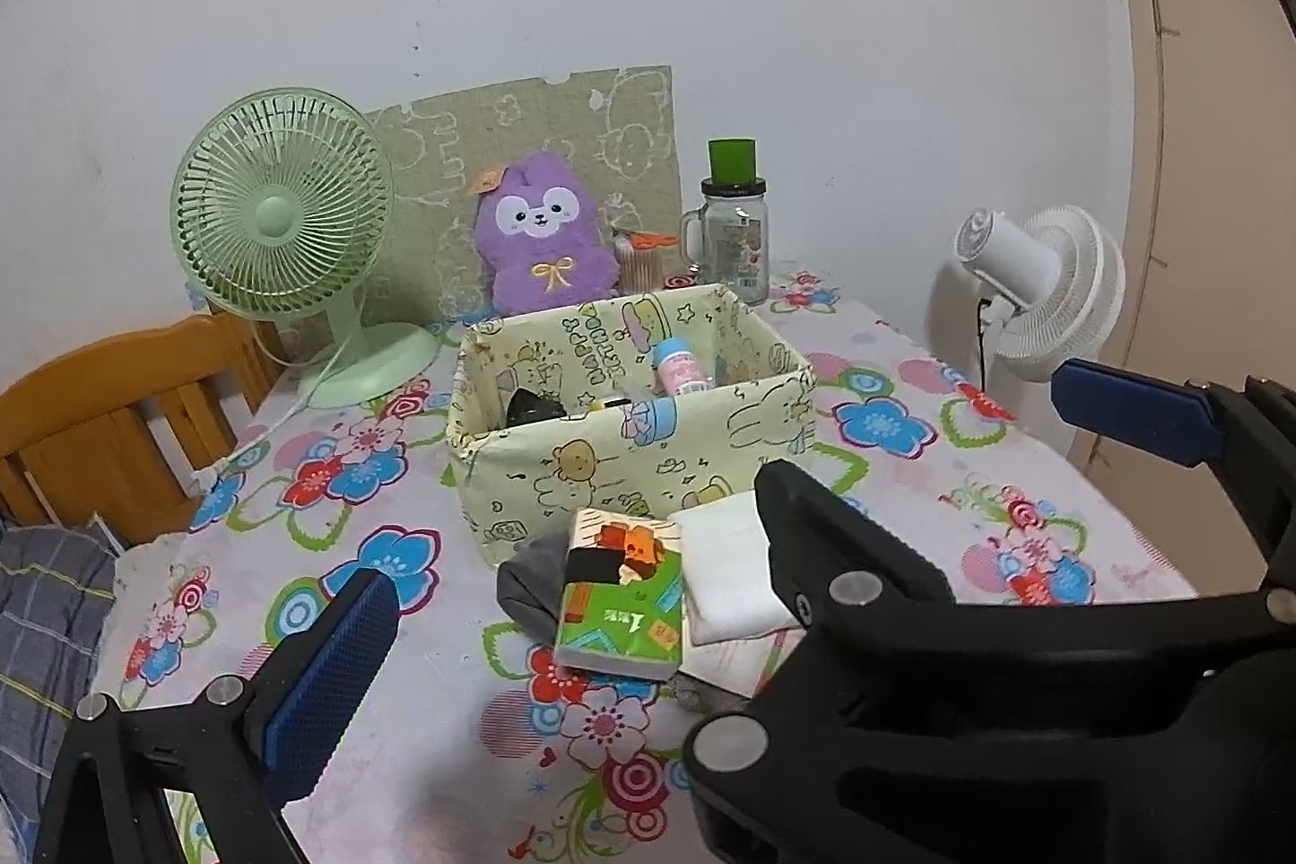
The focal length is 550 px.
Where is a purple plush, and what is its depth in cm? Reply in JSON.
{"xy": [539, 232], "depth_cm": 55.7}
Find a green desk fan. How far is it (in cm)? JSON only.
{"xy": [281, 204], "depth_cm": 37.0}
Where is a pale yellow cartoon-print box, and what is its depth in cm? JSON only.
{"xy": [654, 455], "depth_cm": 27.9}
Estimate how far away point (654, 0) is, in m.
0.532
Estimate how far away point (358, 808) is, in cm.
18.8
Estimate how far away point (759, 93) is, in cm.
61.7
